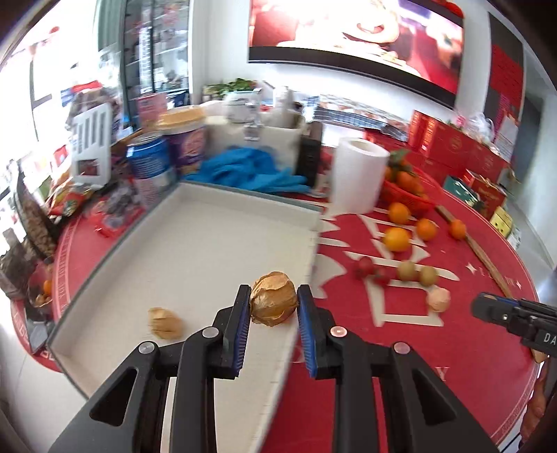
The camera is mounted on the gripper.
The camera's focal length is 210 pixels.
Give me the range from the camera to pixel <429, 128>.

1.043 m.

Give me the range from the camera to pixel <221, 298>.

0.197 m.

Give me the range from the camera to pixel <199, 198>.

0.300 m.

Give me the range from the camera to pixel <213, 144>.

0.326 m.

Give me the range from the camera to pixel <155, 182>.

0.257 m.

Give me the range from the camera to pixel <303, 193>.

0.338 m.

